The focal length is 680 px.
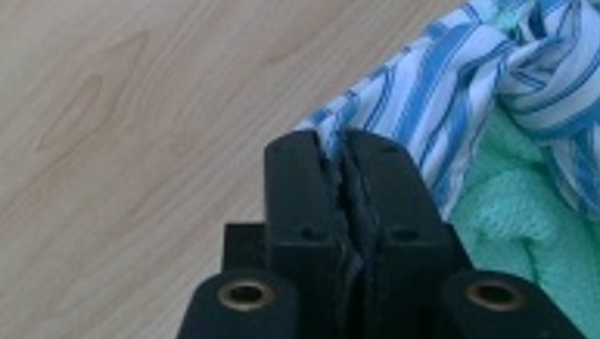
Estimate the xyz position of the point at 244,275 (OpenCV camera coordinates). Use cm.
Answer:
(-0.6, 1.1, 7.4)

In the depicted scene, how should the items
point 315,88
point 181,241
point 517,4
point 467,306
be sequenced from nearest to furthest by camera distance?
point 467,306
point 517,4
point 181,241
point 315,88

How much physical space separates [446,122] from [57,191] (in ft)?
0.572

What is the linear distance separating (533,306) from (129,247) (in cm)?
17.4

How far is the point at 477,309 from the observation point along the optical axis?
6.8 centimetres

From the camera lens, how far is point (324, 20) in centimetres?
25.5

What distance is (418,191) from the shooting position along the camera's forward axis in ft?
0.268

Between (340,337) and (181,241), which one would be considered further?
(181,241)

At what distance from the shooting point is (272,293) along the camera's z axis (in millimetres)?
71

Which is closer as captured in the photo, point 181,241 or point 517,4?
point 517,4

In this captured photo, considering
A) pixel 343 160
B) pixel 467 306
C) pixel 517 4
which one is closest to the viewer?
pixel 467 306

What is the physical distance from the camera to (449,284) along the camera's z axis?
0.237 feet

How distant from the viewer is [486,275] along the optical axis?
0.073 metres

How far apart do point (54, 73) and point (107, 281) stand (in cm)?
8.8

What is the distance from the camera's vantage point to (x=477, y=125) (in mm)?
97

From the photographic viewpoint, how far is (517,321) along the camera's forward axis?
0.217 feet

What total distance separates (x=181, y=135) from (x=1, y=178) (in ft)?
0.220

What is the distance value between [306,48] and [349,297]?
0.177 m

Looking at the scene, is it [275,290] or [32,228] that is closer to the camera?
[275,290]

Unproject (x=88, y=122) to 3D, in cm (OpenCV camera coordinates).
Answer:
(-7.8, -1.7, 24.4)

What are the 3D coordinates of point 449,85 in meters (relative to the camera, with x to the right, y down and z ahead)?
(0.021, -0.012, 0.097)

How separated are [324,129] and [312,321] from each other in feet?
0.103

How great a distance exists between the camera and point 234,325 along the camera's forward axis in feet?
0.217
